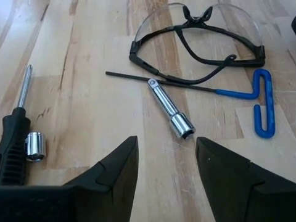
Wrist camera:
**Question:** From the camera, how far is the blue T-handle hex key seen at (269, 103)? Roughly is fine.
**Answer:** Roughly 19 cm.

**Question:** How far away from the viewer does the socket extension seen at (170, 116) sit? Roughly is fine.
**Answer:** Roughly 18 cm.

**Question:** What distance separates the point at (164, 67) from the socket extension seen at (170, 116)? Roughly is fine.
**Answer:** Roughly 7 cm.

**Question:** If you stretched a string from the blue T-handle hex key seen at (269, 103) straight to the point at (277, 27), how long would it be? Roughly is fine.
**Answer:** Roughly 13 cm.

**Question:** Tell me how far into the scene the point at (232, 129) sits, measured from the camera. Roughly is fine.
**Answer:** Roughly 18 cm.

**Question:** Camera distance of the point at (292, 56)? Roughly is fine.
**Answer:** Roughly 22 cm.

**Question:** i need the depth for the point at (34, 95)
Roughly is fine.
**Answer:** Roughly 21 cm.

